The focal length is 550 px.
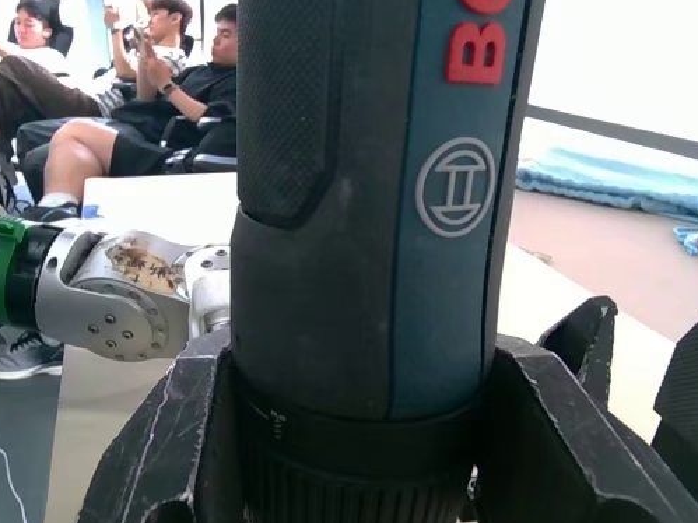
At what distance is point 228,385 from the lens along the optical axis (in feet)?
0.250

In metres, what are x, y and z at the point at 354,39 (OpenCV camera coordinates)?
(0.000, -0.023, 0.058)

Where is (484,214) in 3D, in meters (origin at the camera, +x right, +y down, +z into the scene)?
(0.016, -0.005, 0.066)

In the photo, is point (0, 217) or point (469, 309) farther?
point (0, 217)

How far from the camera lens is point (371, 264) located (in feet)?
0.208

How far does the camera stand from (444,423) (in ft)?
0.240

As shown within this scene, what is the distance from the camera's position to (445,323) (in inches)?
2.68

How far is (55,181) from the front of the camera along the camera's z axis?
1.238m

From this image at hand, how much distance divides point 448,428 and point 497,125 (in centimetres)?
3.9

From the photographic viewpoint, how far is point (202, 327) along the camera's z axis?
233 mm

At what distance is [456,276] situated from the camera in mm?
67

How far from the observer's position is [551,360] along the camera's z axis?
76mm

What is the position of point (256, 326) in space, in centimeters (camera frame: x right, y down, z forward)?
(-1.2, 0.8, 7.2)

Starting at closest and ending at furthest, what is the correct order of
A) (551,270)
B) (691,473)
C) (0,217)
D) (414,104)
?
1. (414,104)
2. (691,473)
3. (0,217)
4. (551,270)

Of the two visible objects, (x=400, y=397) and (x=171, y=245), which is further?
(x=171, y=245)

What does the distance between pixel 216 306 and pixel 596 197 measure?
0.636m

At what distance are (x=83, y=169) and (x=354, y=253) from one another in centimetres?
140.8

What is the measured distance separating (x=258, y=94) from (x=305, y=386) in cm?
3.6

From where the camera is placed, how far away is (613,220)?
689 mm

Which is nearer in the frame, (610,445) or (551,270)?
(610,445)

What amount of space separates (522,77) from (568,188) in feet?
2.434

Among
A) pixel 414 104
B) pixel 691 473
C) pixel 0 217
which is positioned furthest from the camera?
pixel 0 217

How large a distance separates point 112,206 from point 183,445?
58.7 cm
